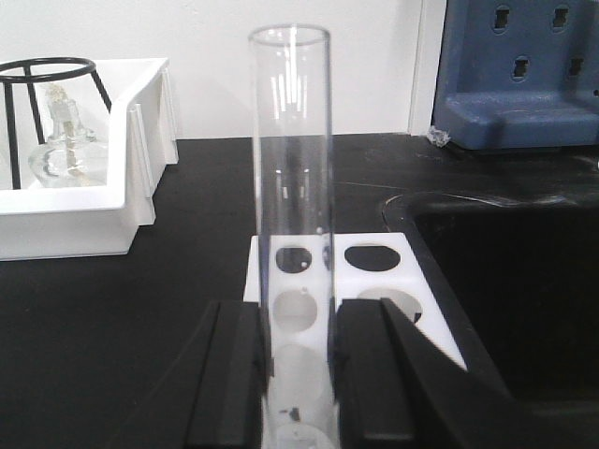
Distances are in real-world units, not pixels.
Operator: So how far is point column 534, row 395 from point column 164, row 276? A rough figure will do. Tell me briefly.
Robot: Close to 46 centimetres.
Operator: What's the straight distance from point column 438, row 54 over to point column 217, row 321? A rough figure will do. Tell me briefly.
Robot: I get 53 centimetres.
Operator: Say how far point column 192, row 332 is from point column 49, row 235. A rough figure will do. Tell me briefly.
Robot: The distance is about 15 centimetres.
Operator: Quick one: depth of point column 217, row 321? A rough figure will do. Tell me briefly.
Robot: Looks like 10 centimetres.
Operator: Which is further off, point column 534, row 395 or point column 49, row 235? Tell me briefly.
Robot: The more distant is point column 534, row 395.
Operator: distance from camera to point column 7, row 87? A rough figure will do. Tell me briefly.
Robot: 35 centimetres or so.
Operator: How far off is point column 192, row 332 from whoever took this picture? A rough figure will do. Tell me briefly.
Robot: 29 centimetres.
